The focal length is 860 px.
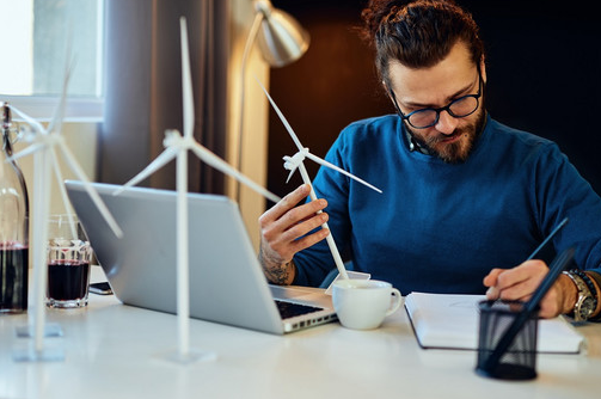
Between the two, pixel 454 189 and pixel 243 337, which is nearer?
pixel 243 337

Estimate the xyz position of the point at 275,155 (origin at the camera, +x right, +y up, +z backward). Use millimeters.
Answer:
(-94, 163, -3221)

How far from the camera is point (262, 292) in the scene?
46.9 inches

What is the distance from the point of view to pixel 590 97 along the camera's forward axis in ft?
9.38

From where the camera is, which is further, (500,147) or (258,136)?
(258,136)

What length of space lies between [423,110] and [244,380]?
85cm

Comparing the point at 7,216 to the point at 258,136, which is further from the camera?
the point at 258,136

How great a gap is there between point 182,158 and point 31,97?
1.35 meters

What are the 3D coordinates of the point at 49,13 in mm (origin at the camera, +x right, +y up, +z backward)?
(-697, 516, -2391)

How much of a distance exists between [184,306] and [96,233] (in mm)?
357

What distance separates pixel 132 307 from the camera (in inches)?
55.5

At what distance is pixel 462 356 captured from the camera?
1.16 meters

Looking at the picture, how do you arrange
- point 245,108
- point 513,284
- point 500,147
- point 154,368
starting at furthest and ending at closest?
point 245,108
point 500,147
point 513,284
point 154,368

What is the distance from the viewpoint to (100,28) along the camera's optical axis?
8.73 feet

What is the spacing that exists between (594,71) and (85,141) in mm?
1654

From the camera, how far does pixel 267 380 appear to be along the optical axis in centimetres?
102

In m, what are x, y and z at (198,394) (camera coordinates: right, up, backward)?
(-0.11, -0.22, -0.96)

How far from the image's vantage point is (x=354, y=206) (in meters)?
1.93

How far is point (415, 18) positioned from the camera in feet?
5.74

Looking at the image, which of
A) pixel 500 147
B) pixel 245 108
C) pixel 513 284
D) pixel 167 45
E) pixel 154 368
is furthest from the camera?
pixel 245 108

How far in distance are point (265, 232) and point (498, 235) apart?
544mm

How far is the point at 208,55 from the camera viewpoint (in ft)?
9.04

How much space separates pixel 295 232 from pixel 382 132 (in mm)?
572
